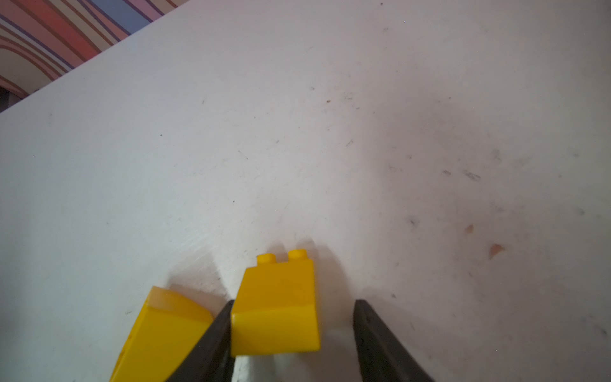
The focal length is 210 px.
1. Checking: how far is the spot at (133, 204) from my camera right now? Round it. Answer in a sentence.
The depth of the spot at (133, 204) is 15 centimeters.
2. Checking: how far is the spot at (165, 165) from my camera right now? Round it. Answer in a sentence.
The depth of the spot at (165, 165) is 15 centimeters.
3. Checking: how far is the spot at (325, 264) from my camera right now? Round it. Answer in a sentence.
The depth of the spot at (325, 264) is 11 centimeters.
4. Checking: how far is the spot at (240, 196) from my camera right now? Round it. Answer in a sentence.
The depth of the spot at (240, 196) is 13 centimeters.
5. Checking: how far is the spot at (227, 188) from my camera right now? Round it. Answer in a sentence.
The depth of the spot at (227, 188) is 14 centimeters.
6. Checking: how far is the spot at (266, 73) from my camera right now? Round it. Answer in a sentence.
The depth of the spot at (266, 73) is 16 centimeters.
